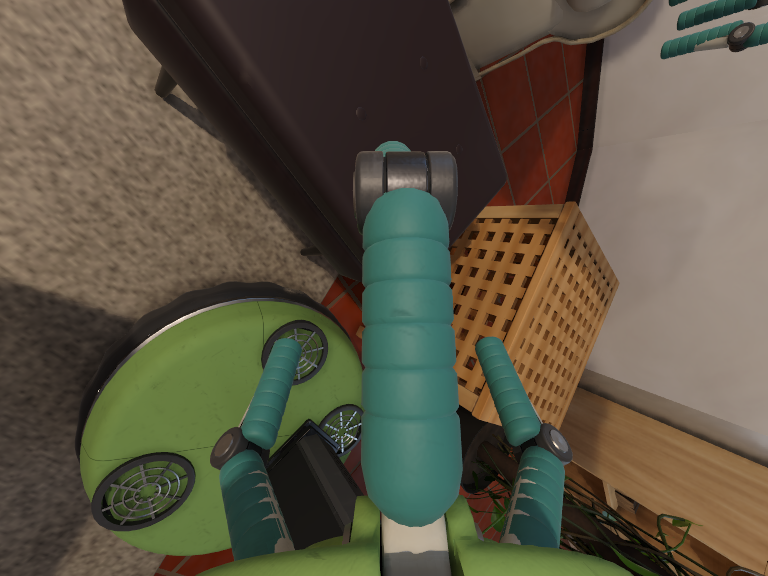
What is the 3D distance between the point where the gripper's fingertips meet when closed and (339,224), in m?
0.275

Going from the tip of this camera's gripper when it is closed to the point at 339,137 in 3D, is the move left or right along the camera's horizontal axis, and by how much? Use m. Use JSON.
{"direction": "left", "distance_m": 0.053}

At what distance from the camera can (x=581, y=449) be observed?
1.346 metres

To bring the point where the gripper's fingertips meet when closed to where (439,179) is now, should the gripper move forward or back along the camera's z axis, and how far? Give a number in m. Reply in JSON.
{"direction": "back", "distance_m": 0.087}

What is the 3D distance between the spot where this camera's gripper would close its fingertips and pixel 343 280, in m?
0.785

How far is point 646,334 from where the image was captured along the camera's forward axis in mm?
1263

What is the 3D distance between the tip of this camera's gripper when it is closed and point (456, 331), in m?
0.593

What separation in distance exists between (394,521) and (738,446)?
5.917 ft

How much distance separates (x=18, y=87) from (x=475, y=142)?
756mm

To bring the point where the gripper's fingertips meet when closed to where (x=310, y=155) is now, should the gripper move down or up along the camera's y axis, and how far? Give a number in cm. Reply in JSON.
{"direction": "up", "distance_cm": 15.1}

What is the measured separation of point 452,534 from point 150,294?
793 mm

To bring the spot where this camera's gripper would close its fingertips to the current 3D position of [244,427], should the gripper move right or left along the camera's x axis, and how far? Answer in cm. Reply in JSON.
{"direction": "left", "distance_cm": 5.4}

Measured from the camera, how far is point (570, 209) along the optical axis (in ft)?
1.993

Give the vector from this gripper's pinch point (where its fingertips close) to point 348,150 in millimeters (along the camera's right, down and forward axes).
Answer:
(-44, -166, 212)

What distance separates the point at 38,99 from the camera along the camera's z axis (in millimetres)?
500

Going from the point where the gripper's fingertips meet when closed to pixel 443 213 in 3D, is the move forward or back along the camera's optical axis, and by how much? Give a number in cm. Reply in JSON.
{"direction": "back", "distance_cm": 8.6}

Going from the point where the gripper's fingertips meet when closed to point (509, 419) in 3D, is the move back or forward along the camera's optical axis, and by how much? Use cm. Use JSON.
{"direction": "back", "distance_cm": 1.8}

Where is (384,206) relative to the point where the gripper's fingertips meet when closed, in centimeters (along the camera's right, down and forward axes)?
(-0.2, -1.7, -8.8)

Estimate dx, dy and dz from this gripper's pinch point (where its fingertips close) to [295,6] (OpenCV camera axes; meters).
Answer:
(-0.088, -0.279, 0.154)

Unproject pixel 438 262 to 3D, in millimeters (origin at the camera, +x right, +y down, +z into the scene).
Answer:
(8, -4, 41)
